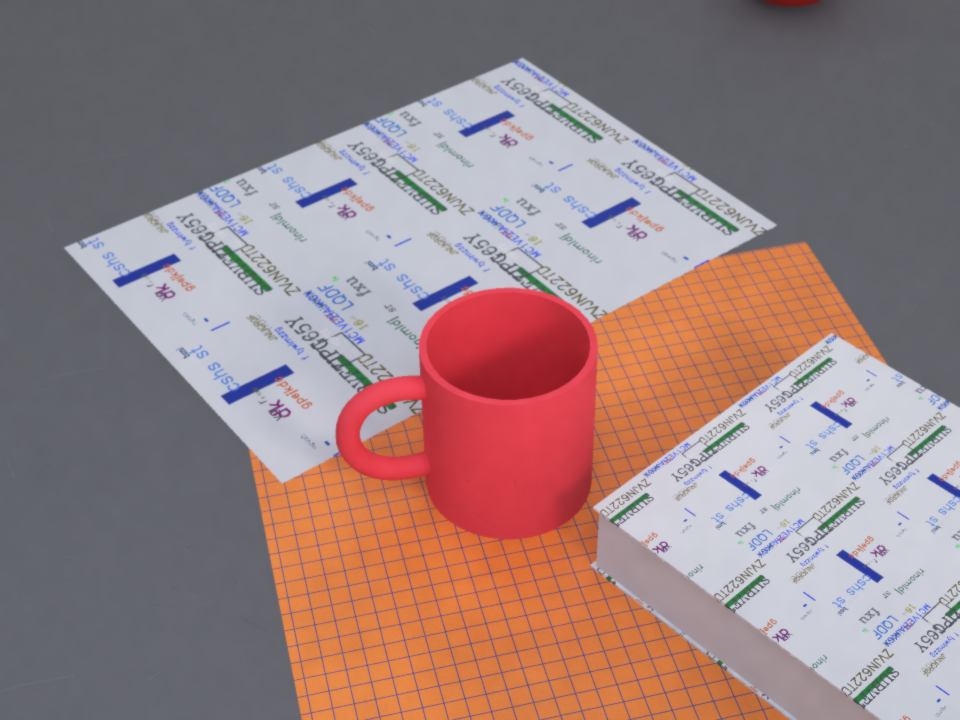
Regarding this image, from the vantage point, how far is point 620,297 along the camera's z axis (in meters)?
0.760

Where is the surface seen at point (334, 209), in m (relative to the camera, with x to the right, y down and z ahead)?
(-0.076, -0.079, 0.818)

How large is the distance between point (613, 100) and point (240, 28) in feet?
0.784

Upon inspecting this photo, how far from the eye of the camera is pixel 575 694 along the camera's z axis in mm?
587

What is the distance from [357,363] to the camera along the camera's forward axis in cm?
72.7

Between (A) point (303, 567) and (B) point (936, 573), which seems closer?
(B) point (936, 573)

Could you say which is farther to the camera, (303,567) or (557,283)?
(557,283)

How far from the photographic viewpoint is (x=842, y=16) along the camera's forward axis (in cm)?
96.0

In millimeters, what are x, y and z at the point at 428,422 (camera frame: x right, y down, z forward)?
(-21, 25, 629)

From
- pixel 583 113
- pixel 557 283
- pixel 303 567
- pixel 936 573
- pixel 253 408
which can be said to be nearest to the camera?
pixel 936 573

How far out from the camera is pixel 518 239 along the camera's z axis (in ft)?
2.612

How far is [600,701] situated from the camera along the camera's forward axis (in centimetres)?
58.4

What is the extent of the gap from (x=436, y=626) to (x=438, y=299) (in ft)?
0.658

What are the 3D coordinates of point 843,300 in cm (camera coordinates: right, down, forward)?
(17.5, -2.9, 75.7)

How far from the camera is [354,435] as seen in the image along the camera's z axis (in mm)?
625

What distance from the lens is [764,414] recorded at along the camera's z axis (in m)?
0.647

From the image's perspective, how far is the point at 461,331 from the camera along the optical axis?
65.1 cm

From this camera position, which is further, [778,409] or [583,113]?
[583,113]

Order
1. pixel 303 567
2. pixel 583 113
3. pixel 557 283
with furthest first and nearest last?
pixel 583 113 → pixel 557 283 → pixel 303 567

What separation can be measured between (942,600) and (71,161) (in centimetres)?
52.1

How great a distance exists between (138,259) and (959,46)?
498 millimetres

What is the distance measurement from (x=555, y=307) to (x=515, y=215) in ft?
0.585

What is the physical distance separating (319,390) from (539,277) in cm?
13.0
